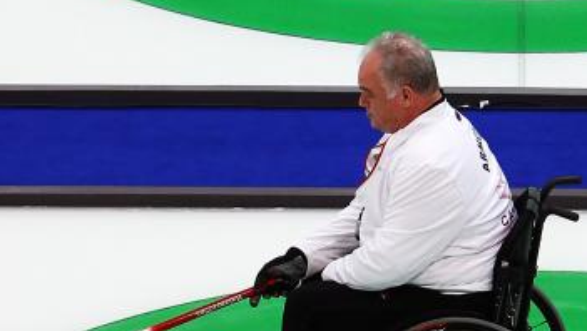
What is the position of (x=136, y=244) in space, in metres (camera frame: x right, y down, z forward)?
(-0.59, 0.30, 20.73)

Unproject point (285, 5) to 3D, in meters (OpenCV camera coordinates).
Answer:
(-0.04, -0.75, 25.88)

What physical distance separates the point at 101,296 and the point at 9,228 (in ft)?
4.24

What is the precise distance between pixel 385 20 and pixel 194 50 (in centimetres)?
114

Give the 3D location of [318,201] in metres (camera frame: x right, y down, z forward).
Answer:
(0.10, 0.14, 21.39)

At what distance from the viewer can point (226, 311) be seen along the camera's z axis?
19.6m

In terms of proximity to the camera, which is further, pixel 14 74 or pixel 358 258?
pixel 14 74

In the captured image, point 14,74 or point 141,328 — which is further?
point 14,74

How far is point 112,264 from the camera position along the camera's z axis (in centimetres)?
2039

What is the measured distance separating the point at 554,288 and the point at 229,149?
3117 mm

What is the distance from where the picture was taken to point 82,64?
24.5 m

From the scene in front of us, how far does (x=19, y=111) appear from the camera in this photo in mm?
23541

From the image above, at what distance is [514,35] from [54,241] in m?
4.77

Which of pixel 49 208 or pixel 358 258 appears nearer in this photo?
pixel 358 258

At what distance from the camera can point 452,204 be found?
52.8ft

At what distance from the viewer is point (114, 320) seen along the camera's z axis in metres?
19.4

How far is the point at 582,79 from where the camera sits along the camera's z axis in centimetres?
2408

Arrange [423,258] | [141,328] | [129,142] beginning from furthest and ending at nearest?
1. [129,142]
2. [141,328]
3. [423,258]

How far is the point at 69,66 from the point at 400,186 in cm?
845

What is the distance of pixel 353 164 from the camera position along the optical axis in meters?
22.2

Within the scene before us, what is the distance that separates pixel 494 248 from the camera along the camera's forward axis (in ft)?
53.7

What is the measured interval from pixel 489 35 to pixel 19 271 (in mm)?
5234

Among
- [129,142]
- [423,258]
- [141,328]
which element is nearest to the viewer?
[423,258]
